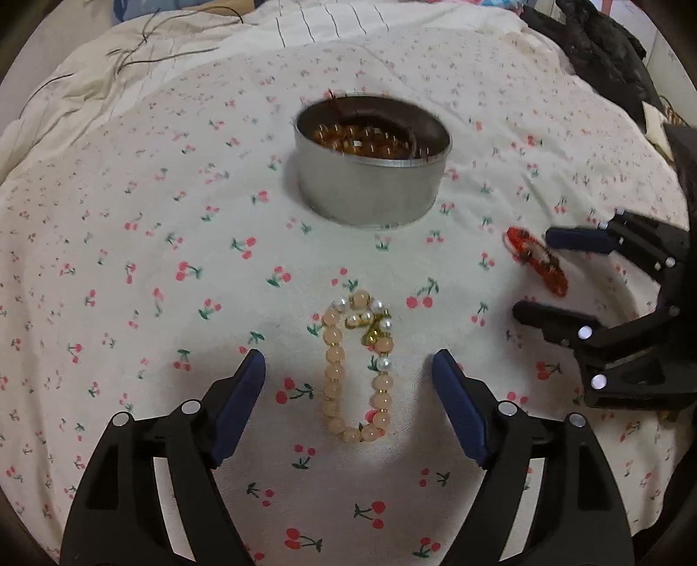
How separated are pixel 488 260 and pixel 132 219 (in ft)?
0.824

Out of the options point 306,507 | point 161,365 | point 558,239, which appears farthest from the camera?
point 558,239

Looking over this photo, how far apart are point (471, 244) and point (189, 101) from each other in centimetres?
34.5

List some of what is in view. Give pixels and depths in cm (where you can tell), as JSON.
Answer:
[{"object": "black garment", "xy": [600, 47]}, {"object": "red bracelet", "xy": [538, 263]}, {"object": "round metal tin", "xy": [370, 191], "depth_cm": 13.4}]

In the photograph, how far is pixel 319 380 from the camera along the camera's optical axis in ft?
0.386

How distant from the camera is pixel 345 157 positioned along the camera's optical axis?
11.8 cm

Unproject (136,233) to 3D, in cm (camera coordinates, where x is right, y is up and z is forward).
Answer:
(-15.4, 3.7, 14.9)

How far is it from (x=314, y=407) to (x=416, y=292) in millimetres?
75

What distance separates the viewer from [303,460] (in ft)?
0.336

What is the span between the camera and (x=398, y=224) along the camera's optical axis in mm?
155

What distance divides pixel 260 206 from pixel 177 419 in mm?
131

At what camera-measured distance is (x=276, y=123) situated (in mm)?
202

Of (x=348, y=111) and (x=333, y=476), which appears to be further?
(x=348, y=111)

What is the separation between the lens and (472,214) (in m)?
0.159

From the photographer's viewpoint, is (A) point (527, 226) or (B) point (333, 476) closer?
(B) point (333, 476)

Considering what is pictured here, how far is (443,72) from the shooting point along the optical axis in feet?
0.836

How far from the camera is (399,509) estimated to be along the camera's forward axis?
87 mm

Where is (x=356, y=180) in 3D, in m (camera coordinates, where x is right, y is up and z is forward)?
(0.005, 0.053, 0.129)
